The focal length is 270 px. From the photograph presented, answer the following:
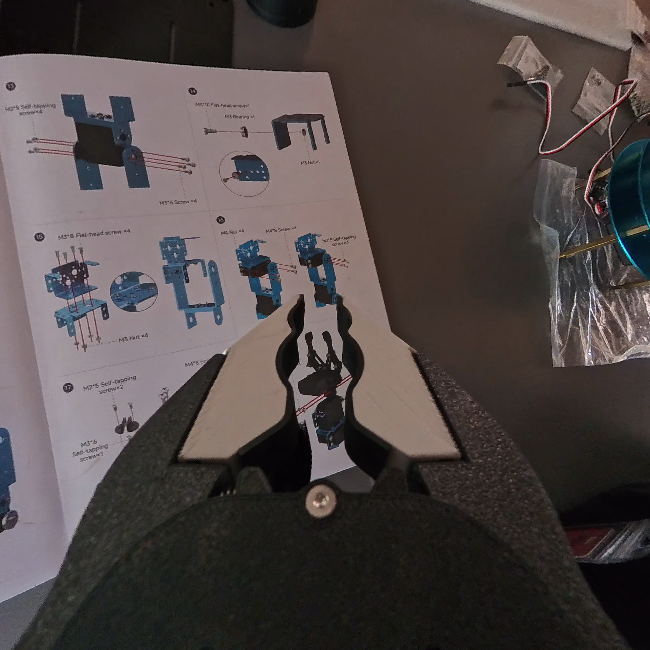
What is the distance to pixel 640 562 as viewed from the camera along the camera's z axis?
0.182 meters

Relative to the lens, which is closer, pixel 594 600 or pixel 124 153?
pixel 594 600

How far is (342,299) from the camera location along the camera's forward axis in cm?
13.0

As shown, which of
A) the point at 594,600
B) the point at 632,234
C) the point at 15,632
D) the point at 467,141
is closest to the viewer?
the point at 594,600

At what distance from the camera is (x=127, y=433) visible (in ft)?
0.502

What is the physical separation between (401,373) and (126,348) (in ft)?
0.510

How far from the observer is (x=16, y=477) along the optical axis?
5.47 inches

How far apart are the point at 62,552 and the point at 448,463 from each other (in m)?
0.202

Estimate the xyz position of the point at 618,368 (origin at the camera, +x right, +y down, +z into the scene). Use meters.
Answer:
(0.261, 0.039, 0.243)

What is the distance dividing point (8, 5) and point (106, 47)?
0.177 ft

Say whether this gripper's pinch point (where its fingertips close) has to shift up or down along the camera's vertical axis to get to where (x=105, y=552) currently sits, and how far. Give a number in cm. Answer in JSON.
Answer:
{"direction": "down", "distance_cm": 5.4}

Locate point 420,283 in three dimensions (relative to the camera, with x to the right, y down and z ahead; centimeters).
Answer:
(7.4, -3.2, 20.9)

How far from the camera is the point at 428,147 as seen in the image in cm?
22.3

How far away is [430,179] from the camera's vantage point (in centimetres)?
22.0

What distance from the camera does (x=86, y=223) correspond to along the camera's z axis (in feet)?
0.518

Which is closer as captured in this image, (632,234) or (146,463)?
(146,463)

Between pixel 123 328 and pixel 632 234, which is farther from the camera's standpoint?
pixel 632 234

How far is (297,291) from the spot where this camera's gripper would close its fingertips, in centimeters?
3.9

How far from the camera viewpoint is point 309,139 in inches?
7.88

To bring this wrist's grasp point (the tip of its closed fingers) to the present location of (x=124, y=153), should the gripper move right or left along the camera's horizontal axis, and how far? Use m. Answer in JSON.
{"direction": "left", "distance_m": 0.123}

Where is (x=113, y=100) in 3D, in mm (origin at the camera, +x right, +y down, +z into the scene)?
(-131, -138, 168)

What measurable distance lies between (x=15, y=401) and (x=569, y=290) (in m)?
0.392

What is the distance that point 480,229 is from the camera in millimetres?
226

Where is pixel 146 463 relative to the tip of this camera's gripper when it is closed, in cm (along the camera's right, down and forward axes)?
(-4.0, 4.6, -9.1)

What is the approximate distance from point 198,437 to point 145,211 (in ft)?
0.524

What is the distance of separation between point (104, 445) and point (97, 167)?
16.1 cm

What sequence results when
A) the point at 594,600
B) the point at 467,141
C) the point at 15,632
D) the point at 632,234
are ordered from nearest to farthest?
the point at 594,600 → the point at 15,632 → the point at 632,234 → the point at 467,141
